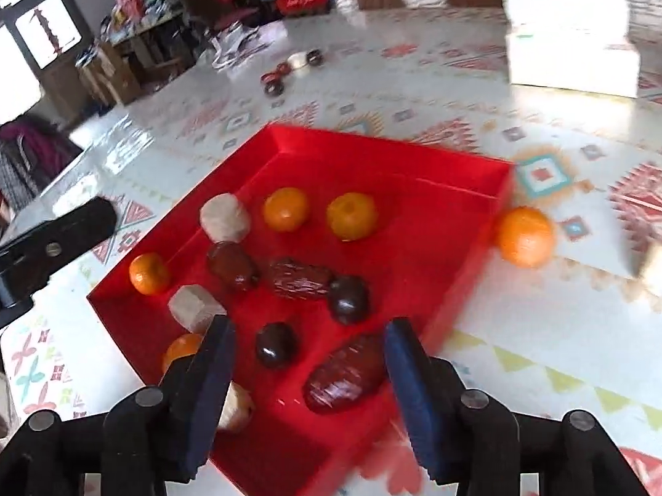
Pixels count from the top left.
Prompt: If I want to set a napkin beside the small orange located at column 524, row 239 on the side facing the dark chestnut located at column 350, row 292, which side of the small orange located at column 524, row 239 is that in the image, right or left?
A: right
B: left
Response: B: left

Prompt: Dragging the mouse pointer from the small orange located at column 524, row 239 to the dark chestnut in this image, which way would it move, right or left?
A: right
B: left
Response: B: left

